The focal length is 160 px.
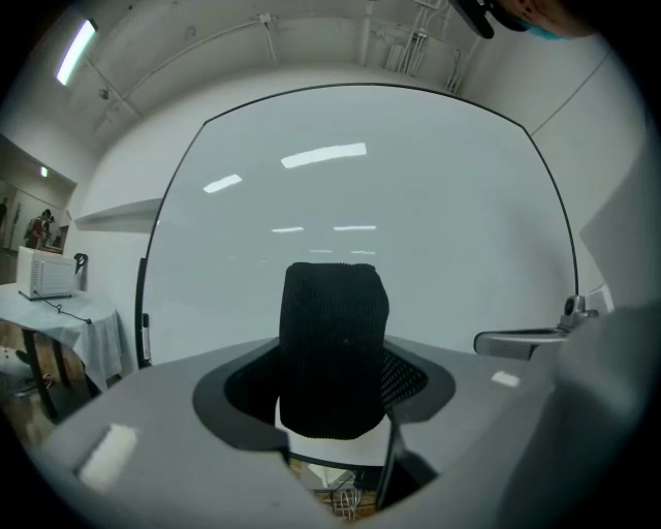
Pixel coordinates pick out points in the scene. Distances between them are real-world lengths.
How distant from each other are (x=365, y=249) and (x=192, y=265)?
0.341 meters

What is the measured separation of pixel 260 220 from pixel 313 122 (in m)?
0.257

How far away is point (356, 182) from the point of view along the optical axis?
0.771ft

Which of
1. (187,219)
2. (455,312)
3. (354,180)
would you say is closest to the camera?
(455,312)

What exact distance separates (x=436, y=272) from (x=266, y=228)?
0.269 metres

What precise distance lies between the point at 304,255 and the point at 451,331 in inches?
9.51

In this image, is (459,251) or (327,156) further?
(327,156)

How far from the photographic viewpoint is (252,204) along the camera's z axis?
261 millimetres

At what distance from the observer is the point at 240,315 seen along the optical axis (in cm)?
23.0

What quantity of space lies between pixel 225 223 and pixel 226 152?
22.3 cm

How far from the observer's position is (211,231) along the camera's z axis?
0.884 feet

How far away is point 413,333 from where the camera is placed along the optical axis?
18.5 cm

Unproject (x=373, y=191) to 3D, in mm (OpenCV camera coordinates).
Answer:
(71, -111, 228)

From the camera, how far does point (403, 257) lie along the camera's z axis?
20.5cm

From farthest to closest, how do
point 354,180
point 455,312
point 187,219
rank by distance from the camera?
point 187,219 → point 354,180 → point 455,312

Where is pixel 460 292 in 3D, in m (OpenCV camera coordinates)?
(0.189, 0.044, 0.183)

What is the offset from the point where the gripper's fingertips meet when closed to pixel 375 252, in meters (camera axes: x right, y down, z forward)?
(0.058, -0.067, 0.102)

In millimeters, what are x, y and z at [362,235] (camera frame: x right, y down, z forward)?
(48, -39, 219)

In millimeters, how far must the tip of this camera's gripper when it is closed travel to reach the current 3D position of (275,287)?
148

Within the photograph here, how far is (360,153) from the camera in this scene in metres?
0.244

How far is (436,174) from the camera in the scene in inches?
8.53

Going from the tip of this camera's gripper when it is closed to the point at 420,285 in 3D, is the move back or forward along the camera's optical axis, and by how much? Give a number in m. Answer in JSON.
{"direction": "forward", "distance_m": 0.085}

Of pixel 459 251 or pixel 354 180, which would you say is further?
pixel 354 180

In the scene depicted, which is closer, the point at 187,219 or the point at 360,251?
the point at 360,251

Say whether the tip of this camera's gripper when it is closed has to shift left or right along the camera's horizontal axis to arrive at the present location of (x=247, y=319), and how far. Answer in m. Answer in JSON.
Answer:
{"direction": "left", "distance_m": 0.139}

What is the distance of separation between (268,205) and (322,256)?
0.138m

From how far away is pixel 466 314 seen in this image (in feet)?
0.576
